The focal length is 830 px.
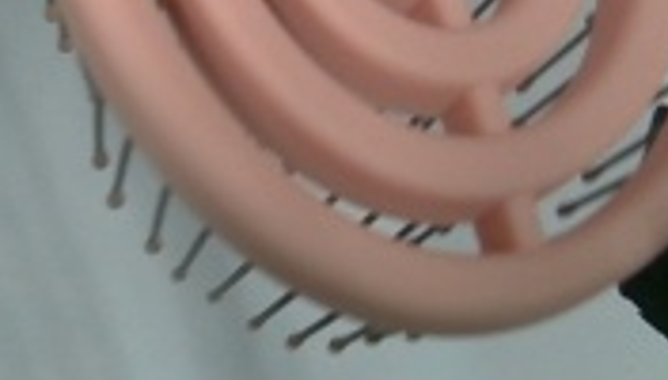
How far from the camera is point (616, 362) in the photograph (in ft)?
0.719

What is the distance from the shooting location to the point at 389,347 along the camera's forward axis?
0.683ft

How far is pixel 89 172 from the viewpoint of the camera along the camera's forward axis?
0.189 metres

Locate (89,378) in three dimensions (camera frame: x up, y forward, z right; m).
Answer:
(-0.045, 0.195, -0.059)

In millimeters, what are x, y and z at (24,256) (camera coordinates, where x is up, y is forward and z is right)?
(-16, 189, -73)

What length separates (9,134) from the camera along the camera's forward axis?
0.184 metres

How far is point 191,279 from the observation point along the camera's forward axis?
7.77 inches

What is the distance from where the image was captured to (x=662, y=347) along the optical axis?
221mm

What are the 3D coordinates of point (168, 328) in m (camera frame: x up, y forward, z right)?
(-0.033, 0.198, -0.040)

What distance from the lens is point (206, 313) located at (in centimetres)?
19.9

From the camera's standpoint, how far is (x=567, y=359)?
21.7 cm

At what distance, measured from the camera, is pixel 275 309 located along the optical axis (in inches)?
7.87
